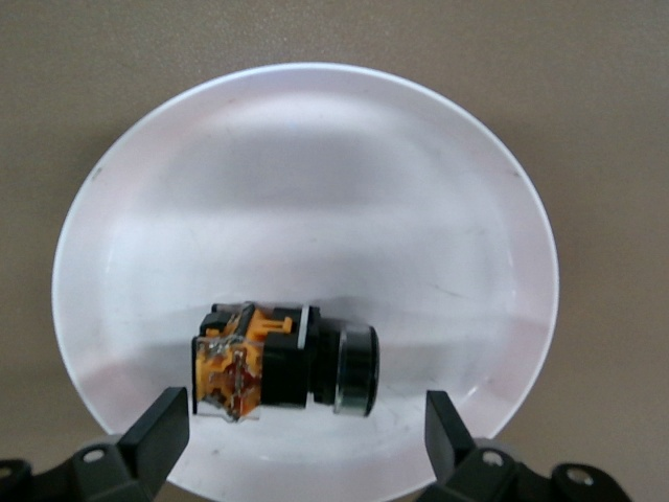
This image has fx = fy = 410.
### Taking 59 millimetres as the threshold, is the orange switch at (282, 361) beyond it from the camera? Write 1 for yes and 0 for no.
1

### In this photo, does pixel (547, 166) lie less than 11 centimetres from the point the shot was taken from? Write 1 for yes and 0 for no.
0

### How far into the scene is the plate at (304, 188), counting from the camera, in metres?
0.151

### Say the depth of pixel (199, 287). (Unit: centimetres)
15.9

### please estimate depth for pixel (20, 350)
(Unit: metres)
0.165

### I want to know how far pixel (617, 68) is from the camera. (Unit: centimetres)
14.9

